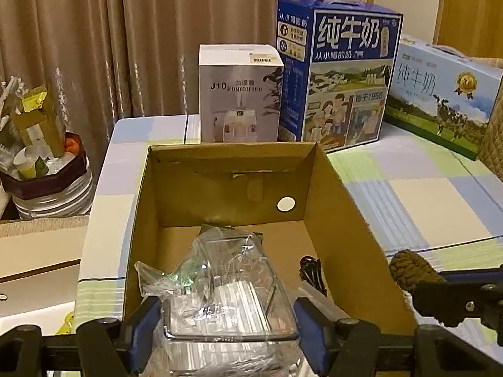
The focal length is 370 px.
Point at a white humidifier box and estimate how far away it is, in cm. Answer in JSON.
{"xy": [239, 99], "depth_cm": 57.1}
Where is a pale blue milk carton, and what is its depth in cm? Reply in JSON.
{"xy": [443, 94], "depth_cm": 66.9}
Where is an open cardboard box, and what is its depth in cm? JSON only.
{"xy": [342, 209], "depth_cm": 38.0}
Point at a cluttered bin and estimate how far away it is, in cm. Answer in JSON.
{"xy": [43, 170], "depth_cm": 102.3}
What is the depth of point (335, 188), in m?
0.397
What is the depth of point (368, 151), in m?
0.698
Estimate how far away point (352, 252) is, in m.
0.358
